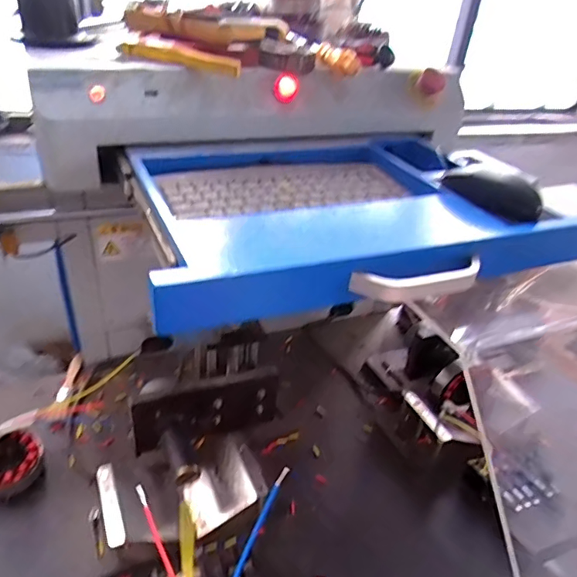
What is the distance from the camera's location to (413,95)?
2.502 feet

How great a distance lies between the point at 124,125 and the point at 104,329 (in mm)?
335

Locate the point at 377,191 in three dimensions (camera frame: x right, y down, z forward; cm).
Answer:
(10.8, -11.7, 62.1)

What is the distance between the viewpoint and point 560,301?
1498 millimetres

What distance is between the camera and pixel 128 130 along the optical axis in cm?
59.6

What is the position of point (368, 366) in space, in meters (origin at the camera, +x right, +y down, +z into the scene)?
(0.139, 0.137, 0.857)

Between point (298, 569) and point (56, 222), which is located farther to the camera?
point (56, 222)

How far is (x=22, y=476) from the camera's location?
1.920 feet

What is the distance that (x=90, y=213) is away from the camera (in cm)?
65.0

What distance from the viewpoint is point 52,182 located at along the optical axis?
583 mm

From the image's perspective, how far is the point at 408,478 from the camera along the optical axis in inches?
26.18

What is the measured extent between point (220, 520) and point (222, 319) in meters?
0.282

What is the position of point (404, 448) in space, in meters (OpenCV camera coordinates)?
(0.167, 0.232, 0.704)

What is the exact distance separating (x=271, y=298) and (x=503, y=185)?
0.302 meters

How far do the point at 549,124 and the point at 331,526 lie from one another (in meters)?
1.661

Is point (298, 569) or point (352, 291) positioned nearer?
point (352, 291)

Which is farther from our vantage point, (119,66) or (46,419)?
(46,419)

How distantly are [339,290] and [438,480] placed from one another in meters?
0.370

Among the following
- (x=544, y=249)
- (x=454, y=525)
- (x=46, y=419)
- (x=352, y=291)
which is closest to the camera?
(x=352, y=291)

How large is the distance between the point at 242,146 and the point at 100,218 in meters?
0.213

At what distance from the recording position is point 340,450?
0.710 metres

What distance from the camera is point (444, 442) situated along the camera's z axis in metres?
0.669

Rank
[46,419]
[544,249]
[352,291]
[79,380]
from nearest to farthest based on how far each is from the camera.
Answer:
1. [352,291]
2. [544,249]
3. [46,419]
4. [79,380]
